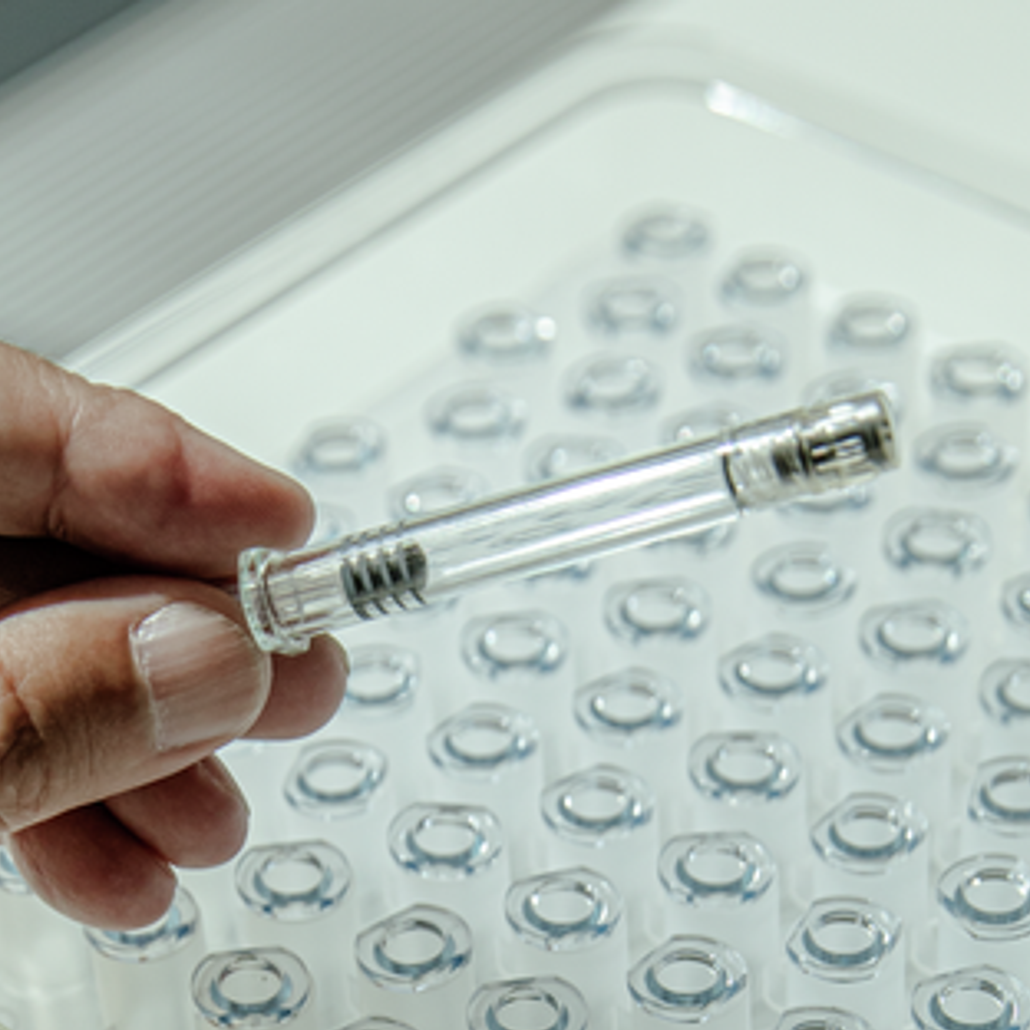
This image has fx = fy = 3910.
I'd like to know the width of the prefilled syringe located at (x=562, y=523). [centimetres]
0.9
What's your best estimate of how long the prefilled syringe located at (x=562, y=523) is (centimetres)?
7.3
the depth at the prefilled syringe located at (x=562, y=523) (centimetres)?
42.6
